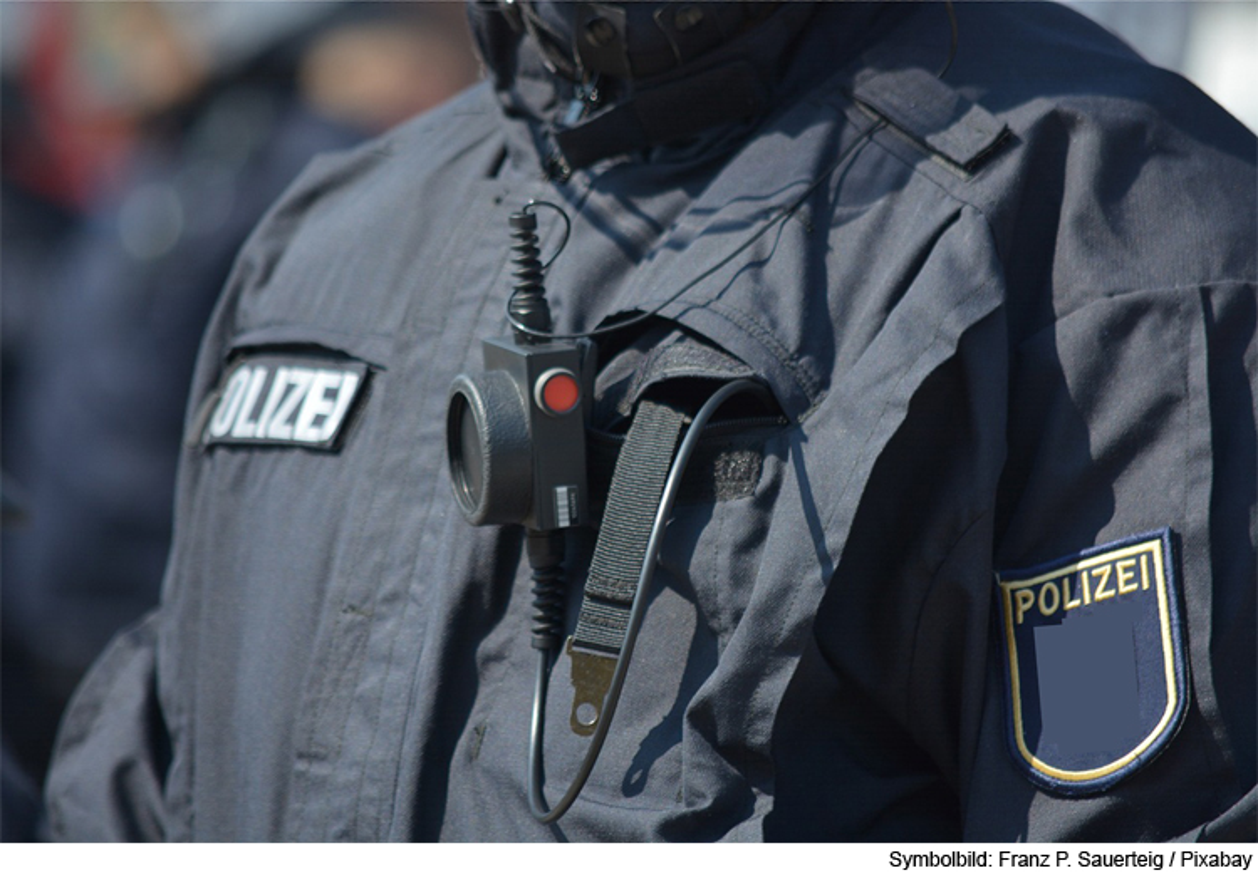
* **viewer distance to the black nylon strap:** 792 millimetres
* **the brass colored clip at x=589, y=688 observed depth:** 796 millimetres
* **d(the black nylon strap at x=626, y=527, the surface at x=1049, y=649):** 173 millimetres
* **the brass colored clip at x=589, y=688 → the surface at x=1191, y=116 length:** 343 millimetres
* **the surface at x=1049, y=649 camera range:** 770 millimetres
* **depth at the surface at x=1191, y=116:** 820 millimetres
* **estimated depth of the surface at x=1000, y=418:** 768 millimetres
* **distance between the surface at x=1000, y=418 and the surface at x=631, y=20:** 243 millimetres
